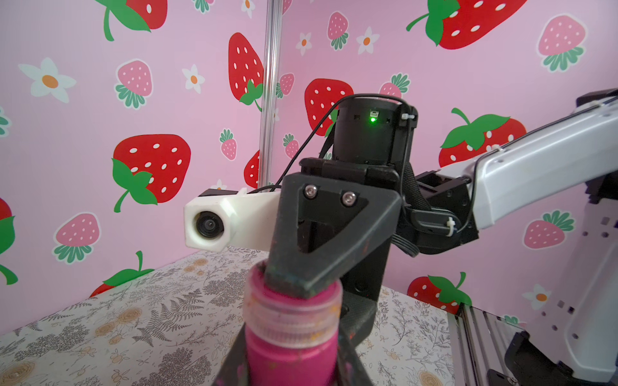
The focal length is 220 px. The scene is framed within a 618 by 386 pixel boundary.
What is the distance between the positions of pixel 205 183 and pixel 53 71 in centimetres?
37.4

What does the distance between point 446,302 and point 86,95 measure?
989mm

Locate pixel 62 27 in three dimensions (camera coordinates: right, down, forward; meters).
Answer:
(-0.413, -0.281, 0.373)

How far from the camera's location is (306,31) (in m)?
0.69

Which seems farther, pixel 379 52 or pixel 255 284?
pixel 379 52

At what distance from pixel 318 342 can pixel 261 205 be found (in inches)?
3.47

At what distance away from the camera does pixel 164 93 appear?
1.743 feet

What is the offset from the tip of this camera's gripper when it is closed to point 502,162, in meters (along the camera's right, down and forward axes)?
(0.172, -0.081, 0.089)

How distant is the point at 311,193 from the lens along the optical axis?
4.50 inches

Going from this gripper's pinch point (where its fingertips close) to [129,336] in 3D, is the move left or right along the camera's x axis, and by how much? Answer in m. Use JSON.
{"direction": "left", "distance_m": 0.331}

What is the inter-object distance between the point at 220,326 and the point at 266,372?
1.560 ft

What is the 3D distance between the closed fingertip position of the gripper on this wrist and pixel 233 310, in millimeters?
483

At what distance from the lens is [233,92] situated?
69.7 centimetres

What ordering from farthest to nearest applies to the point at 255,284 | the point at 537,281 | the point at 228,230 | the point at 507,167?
the point at 537,281 > the point at 507,167 > the point at 228,230 > the point at 255,284

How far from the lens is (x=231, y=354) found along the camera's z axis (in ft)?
0.25

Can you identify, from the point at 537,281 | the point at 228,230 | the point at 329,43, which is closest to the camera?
the point at 228,230

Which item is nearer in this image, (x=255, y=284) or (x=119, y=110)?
(x=255, y=284)

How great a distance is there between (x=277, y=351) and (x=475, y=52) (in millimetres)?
691

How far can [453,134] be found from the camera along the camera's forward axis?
545mm

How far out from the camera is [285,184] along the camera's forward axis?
0.12m

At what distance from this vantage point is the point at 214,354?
404mm

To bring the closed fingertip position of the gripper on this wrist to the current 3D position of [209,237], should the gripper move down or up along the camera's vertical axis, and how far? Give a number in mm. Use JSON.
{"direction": "up", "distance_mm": 27}

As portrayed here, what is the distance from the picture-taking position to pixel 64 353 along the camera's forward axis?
1.201ft

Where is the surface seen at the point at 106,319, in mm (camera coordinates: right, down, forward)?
(-399, 229, 441)

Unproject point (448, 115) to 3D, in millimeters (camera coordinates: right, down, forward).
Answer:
(370, -200, 543)

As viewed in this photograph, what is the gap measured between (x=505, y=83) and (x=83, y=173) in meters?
0.92

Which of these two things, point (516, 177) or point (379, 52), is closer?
point (516, 177)
